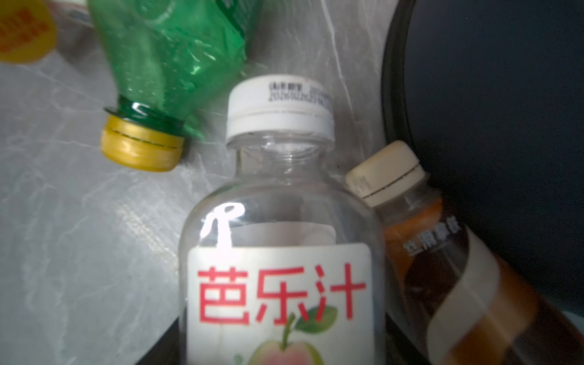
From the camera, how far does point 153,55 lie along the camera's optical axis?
74mm

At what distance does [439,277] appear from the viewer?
3.00 inches

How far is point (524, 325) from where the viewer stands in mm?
67

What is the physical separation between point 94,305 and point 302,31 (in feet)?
0.579

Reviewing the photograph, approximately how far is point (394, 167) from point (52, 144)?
0.167m

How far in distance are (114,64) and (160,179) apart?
5.2cm

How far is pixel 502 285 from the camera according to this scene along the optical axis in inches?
2.81

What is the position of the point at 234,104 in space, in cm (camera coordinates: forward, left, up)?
(7.1, 1.8, 2.3)

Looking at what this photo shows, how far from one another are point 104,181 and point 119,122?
0.043 meters

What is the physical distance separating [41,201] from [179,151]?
7.8 cm

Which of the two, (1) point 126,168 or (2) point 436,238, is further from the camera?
(1) point 126,168

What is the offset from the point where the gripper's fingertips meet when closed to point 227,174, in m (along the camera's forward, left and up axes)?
(0.017, 0.031, 0.052)

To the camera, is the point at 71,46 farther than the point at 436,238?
Yes

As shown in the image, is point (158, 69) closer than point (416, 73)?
Yes

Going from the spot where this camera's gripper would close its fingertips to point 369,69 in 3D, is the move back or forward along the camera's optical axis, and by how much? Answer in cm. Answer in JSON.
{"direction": "forward", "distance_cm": 2.6}

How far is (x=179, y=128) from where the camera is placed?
0.096 m

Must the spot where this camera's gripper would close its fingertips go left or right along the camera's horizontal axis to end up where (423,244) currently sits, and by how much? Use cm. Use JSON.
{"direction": "right", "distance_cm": 5.4}

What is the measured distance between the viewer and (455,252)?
0.076 m

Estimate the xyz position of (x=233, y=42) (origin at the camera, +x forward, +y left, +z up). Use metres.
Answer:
(0.081, 0.020, 0.050)

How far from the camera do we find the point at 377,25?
0.122 meters

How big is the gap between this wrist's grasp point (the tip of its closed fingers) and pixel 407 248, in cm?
5.6

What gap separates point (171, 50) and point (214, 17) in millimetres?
19

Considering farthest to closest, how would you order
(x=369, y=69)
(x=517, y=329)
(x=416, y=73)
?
(x=369, y=69)
(x=416, y=73)
(x=517, y=329)

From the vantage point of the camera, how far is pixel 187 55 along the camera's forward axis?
0.257ft

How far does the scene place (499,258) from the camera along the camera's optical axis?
79mm

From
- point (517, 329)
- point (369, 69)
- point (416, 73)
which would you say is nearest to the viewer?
point (517, 329)

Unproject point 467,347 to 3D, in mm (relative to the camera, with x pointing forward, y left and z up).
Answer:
(71, -63, -55)
